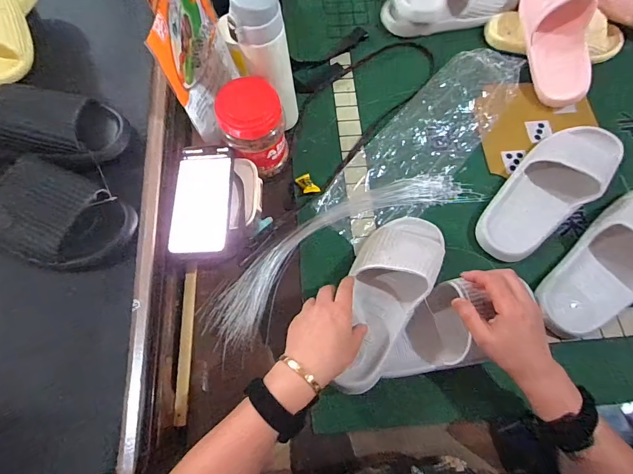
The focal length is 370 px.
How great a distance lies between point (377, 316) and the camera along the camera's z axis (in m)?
0.477

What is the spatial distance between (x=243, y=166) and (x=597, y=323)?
1.800 feet

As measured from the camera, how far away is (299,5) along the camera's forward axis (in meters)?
0.722

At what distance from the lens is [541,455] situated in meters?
0.419

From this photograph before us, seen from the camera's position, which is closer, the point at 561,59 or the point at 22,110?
the point at 22,110

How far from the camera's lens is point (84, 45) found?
0.551 metres

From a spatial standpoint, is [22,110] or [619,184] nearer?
[22,110]

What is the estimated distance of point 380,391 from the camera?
0.490 metres

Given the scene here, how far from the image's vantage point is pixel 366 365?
45.1cm

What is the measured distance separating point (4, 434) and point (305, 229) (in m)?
0.418

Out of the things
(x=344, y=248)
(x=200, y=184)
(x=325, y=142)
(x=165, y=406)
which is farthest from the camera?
(x=325, y=142)

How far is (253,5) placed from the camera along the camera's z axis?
1.436 ft

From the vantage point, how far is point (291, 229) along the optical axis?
571 millimetres

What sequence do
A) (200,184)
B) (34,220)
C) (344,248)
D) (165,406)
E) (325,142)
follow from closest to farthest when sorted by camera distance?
(34,220), (165,406), (200,184), (344,248), (325,142)

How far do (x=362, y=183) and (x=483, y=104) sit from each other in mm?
265

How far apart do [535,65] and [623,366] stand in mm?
518

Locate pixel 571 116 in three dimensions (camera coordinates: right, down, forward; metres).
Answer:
(0.453, -0.213, 0.650)

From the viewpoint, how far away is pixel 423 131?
0.624m

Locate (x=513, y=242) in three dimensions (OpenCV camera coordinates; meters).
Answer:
(0.288, 0.009, 0.534)

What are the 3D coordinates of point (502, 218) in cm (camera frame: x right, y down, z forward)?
(27.9, -2.7, 54.9)

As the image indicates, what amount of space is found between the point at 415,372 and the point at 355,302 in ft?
0.387

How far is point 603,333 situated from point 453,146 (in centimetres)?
35.8

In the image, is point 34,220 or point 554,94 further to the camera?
point 554,94
